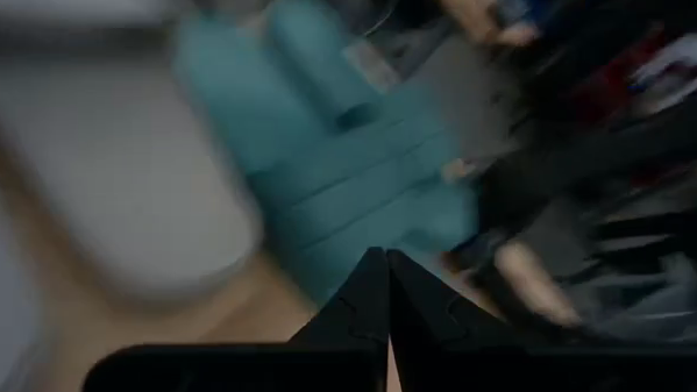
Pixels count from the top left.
Looking through the camera, the point at (406, 23) is about 2.3 metres away.
Relative to the camera, the point at (568, 123) sits at a depth of 3.2 metres.
Between the point at (43, 263) and the point at (447, 204), the one more in the foreground is the point at (43, 263).
Comparing how far the point at (681, 277) and the point at (609, 56) are from the camera, the farther is the point at (609, 56).
The point at (58, 19) lies at roughly 0.2 metres from the camera.
As the crow flies, the point at (58, 19) to the point at (406, 23) is 2.4 metres.
